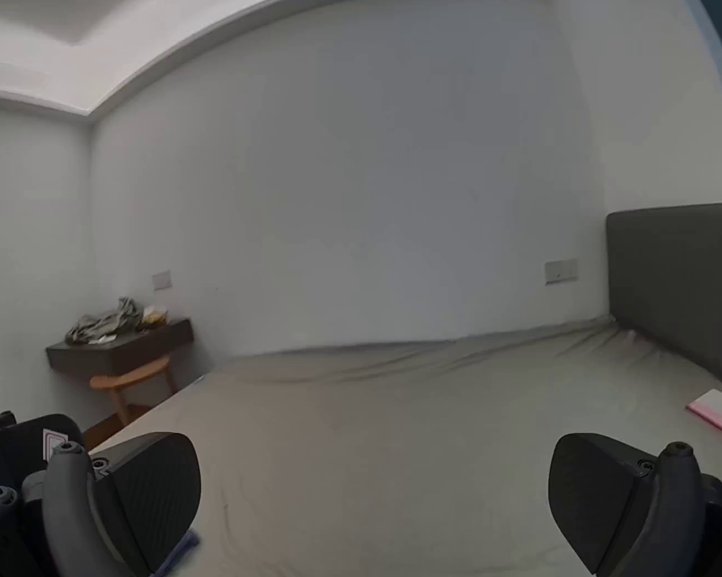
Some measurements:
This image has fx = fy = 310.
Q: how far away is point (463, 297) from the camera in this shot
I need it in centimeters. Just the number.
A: 137
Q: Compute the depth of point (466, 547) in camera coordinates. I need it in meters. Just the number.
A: 0.38
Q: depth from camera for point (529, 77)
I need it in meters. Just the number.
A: 1.14
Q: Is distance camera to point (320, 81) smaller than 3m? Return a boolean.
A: True
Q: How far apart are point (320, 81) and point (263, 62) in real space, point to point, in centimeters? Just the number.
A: 39
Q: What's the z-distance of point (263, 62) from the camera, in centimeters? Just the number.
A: 138
